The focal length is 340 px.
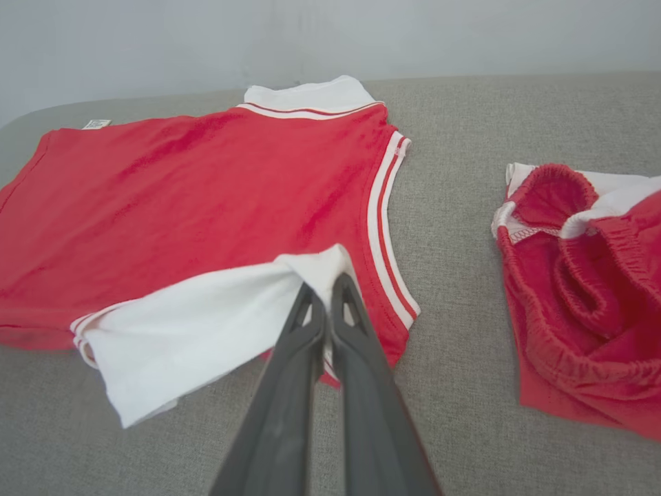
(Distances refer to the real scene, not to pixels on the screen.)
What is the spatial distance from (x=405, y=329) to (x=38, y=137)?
54.2cm

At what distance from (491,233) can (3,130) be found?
0.70 metres

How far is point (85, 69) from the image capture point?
0.64 m

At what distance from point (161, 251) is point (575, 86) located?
389 mm

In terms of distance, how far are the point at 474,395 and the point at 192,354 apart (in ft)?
0.47

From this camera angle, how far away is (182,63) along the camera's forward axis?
0.58m

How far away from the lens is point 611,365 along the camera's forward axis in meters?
0.13

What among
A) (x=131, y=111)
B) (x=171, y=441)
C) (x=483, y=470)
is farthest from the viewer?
(x=131, y=111)

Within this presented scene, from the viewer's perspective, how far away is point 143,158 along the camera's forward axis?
1.102 feet

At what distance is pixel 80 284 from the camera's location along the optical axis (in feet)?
0.88

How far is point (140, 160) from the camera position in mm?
335

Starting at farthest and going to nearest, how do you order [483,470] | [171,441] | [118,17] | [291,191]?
[118,17], [291,191], [171,441], [483,470]

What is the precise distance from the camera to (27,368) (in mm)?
252

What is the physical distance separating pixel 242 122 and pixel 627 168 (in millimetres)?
325

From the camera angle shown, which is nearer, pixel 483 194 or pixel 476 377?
pixel 476 377

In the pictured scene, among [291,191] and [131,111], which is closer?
[291,191]

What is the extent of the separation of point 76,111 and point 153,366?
20.39 inches

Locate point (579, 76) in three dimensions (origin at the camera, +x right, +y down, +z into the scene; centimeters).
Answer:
(23.6, -16.3, 30.8)

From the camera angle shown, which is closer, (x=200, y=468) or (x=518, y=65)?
(x=200, y=468)

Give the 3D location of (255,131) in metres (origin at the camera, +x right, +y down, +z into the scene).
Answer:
(-0.072, -0.113, 0.328)

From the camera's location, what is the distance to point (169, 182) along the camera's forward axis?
0.31m

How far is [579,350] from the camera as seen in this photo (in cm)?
15.8

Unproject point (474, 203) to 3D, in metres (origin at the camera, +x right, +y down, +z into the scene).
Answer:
(0.101, -0.031, 0.236)
